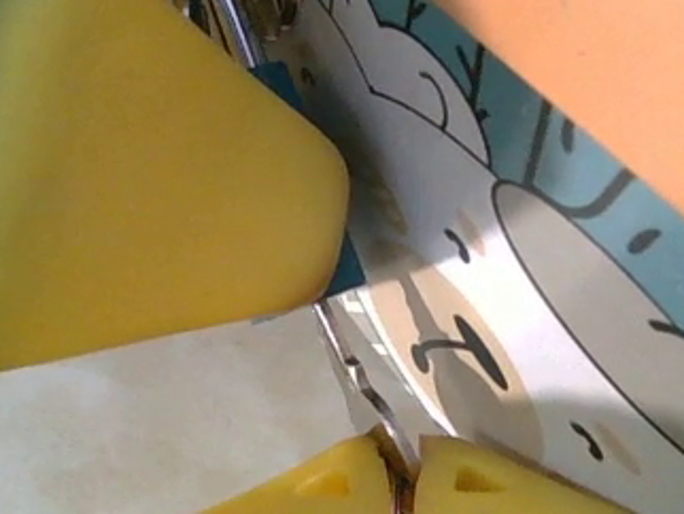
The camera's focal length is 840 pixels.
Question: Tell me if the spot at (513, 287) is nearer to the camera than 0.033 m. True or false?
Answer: False.

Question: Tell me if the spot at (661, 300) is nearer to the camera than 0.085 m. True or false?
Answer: True.

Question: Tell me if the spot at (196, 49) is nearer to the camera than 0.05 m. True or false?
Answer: False.

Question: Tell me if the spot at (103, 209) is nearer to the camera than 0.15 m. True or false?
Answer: True.

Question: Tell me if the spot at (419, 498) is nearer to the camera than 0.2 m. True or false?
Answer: True.

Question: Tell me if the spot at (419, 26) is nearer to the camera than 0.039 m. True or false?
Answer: False.

